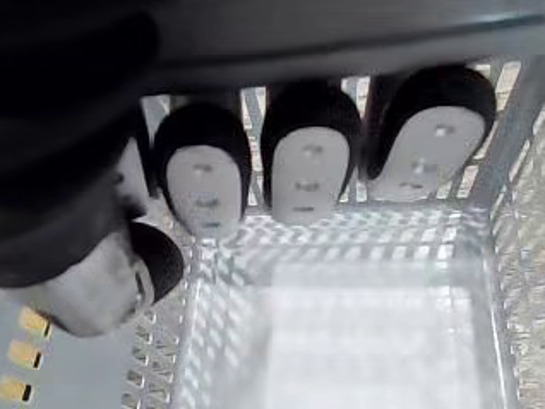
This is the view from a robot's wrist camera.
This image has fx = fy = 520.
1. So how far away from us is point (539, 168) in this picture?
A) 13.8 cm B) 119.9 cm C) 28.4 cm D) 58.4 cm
C
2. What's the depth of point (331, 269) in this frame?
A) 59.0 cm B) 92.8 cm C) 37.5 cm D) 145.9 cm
C
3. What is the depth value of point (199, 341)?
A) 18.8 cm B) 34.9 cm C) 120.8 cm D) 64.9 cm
B
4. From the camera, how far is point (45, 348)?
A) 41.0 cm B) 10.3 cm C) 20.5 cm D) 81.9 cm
C
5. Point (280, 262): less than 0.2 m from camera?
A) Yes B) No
B
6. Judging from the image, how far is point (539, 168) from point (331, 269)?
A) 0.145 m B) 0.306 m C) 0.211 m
A
